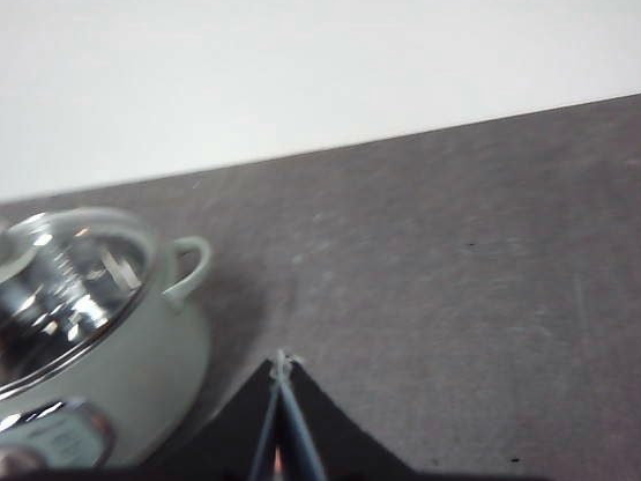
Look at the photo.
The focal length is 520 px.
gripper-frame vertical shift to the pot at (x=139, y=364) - down 4.9 inches
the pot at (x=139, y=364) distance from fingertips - 10.4 inches
